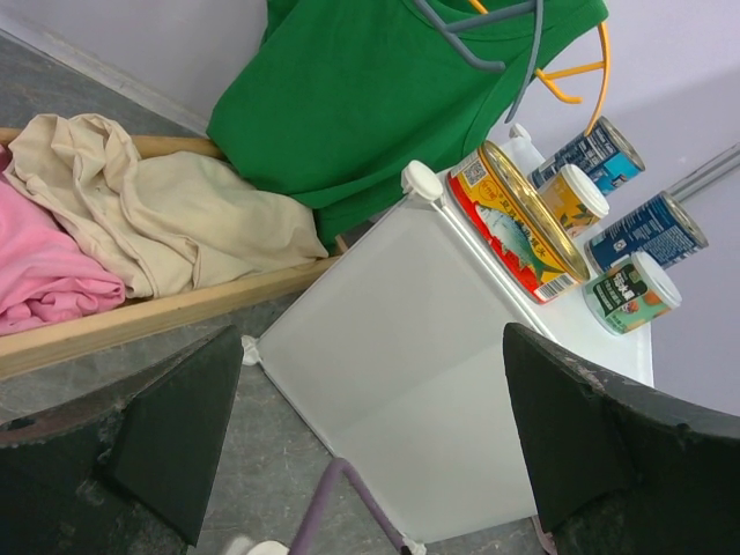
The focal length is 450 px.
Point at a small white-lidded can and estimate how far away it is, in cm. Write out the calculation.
Position in the image: (574, 199)
Edge pixels: (555, 175), (593, 223)
Apparent size = √((593 - 555)² + (223 - 175)²) = 61 px
Real size ≈ 6.2 cm
Depth = focal length · real size / apparent size = 450 · 6.2 / 61 = 45.7 cm
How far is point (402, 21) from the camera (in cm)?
46.6
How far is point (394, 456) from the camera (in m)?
0.482
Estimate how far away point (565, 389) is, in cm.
9.3
